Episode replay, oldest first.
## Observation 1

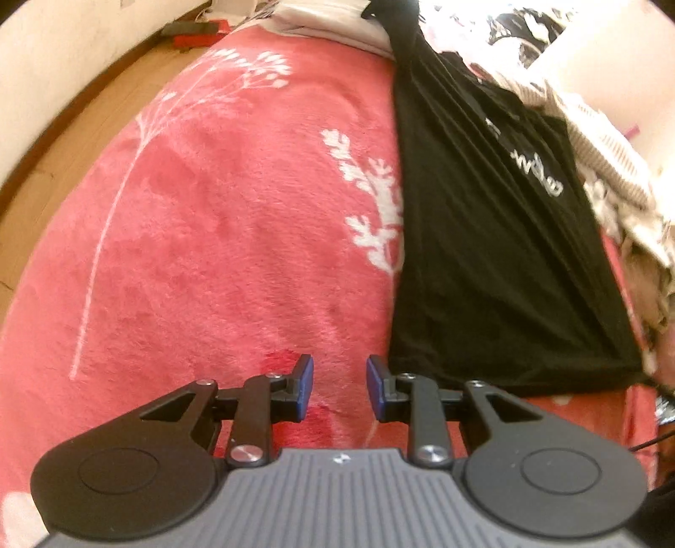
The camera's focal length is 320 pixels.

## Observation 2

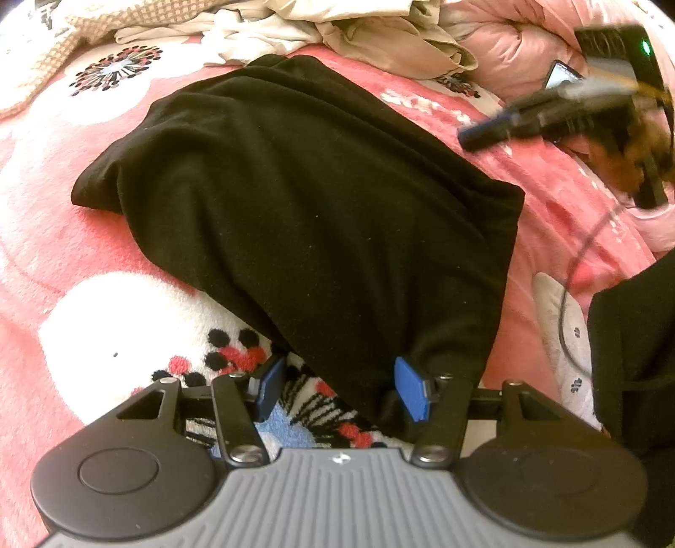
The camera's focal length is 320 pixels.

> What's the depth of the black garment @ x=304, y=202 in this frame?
Approx. 16.8 centimeters.
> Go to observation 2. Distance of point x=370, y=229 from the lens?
Approx. 17.3 centimeters.
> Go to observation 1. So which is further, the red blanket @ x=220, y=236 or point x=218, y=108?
Point x=218, y=108.
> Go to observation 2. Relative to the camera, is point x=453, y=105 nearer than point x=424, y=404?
No.
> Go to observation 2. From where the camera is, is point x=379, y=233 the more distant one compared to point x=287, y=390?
Yes.
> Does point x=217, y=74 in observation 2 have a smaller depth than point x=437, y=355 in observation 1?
No.
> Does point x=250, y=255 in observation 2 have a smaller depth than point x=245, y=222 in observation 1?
Yes.
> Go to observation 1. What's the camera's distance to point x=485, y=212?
Approx. 28.3 centimeters.
